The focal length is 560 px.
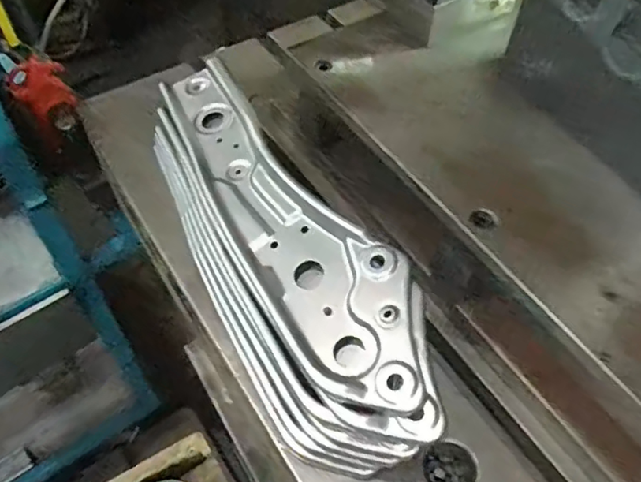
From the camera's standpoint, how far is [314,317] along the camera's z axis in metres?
0.45

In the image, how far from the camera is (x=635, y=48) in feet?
1.48

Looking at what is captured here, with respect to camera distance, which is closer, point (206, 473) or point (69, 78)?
point (206, 473)

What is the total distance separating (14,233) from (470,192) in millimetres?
778

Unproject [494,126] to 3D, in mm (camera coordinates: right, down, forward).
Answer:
(168, -110, 539)

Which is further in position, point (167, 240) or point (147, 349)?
point (147, 349)

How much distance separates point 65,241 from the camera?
2.764 feet

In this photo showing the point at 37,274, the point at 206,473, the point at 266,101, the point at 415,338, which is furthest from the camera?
the point at 37,274

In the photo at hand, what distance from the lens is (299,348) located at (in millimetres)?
442

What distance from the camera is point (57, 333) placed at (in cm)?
95.6

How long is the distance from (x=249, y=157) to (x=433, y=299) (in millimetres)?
229

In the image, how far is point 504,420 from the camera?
0.51m

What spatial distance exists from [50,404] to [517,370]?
4.276 feet

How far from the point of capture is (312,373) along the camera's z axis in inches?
16.54

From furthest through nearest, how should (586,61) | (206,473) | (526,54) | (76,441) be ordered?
(76,441), (206,473), (526,54), (586,61)

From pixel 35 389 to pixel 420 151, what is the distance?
1.27 m

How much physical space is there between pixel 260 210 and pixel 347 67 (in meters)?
0.19

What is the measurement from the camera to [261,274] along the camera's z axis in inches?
18.79

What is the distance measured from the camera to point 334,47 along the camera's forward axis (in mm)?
608

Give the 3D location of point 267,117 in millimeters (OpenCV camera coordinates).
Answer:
(-69, -160, 728)

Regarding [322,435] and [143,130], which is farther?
[143,130]

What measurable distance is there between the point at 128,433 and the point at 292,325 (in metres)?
1.09

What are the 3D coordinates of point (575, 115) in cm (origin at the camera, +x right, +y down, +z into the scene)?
(23.6, -11.6, 51.8)
